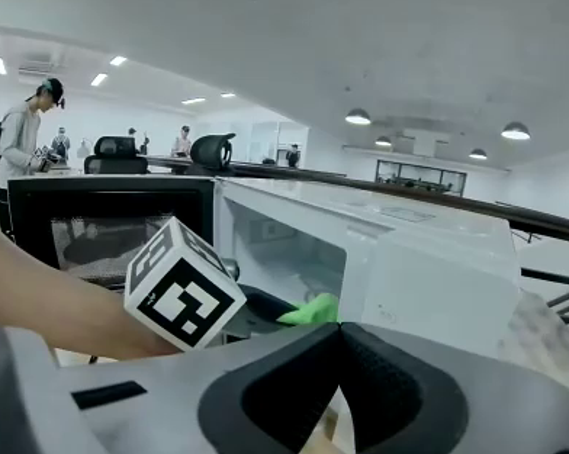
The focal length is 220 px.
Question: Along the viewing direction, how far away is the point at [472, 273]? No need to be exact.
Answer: 8 cm

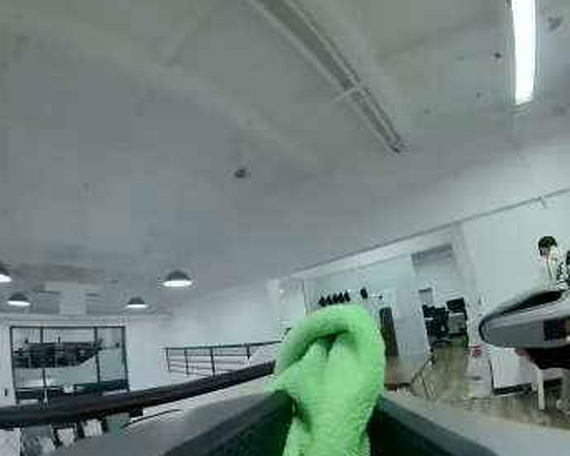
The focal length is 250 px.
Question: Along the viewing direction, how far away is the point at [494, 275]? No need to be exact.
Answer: 241 cm

